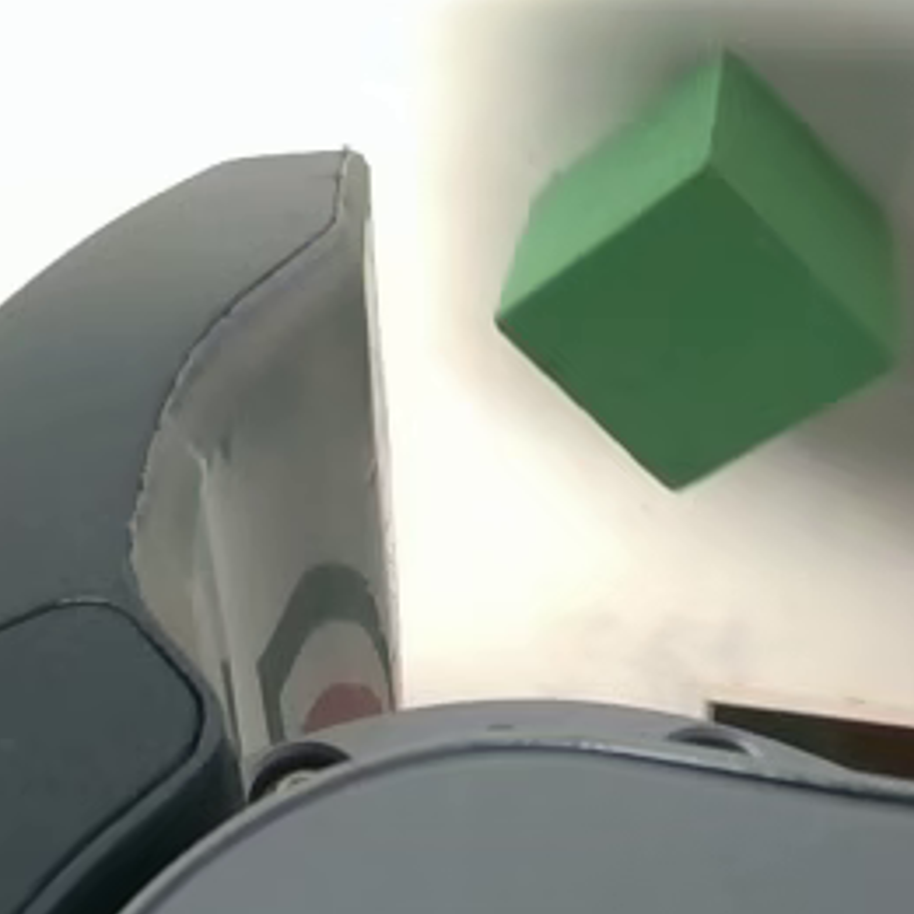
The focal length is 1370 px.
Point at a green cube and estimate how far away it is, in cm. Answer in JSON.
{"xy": [698, 288], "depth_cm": 18.6}
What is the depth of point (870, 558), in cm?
25.2
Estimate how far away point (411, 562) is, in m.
0.282
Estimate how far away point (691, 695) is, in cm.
28.2
